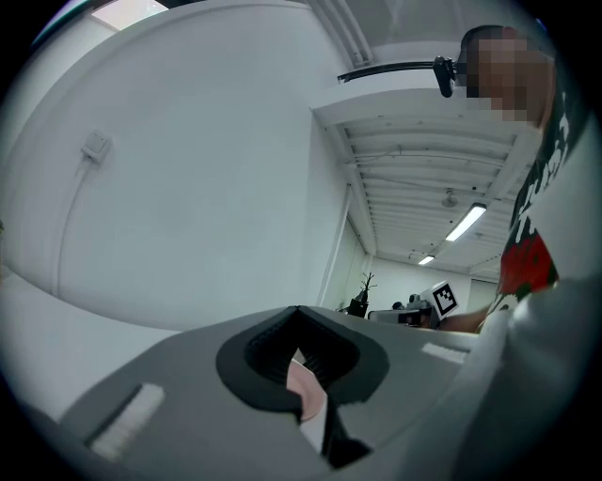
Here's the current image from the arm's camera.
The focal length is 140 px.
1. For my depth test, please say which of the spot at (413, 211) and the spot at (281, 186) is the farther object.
The spot at (413, 211) sits farther back.
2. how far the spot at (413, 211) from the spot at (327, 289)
2.11 meters
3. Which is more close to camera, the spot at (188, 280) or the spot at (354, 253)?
The spot at (188, 280), it seems.
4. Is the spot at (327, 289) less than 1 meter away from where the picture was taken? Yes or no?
no
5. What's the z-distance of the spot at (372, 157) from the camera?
It's about 1.51 meters away.
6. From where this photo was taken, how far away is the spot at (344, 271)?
The spot at (344, 271) sits about 2.93 meters away.
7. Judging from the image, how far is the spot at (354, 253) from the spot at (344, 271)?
The distance is about 0.67 meters.
